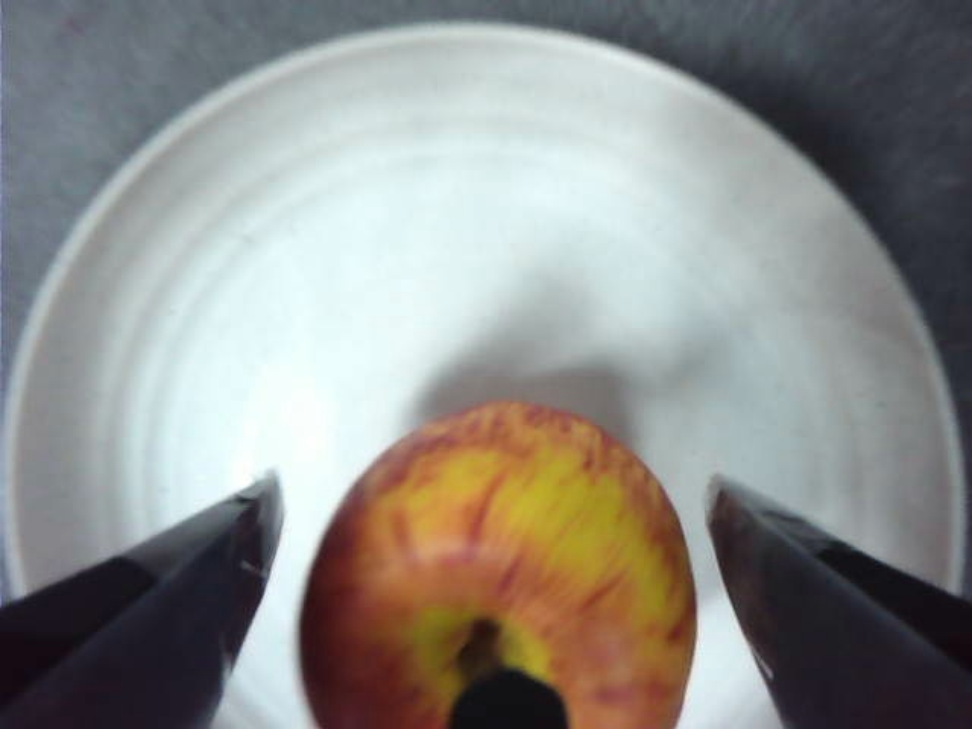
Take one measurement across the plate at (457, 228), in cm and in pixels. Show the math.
True span: about 19.4 cm
Edge pixels: (14, 376), (942, 376)
Span in pixels = 942 - 14 = 928 px
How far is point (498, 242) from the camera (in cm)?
15.9
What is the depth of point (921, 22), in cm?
14.7
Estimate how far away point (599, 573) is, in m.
0.096
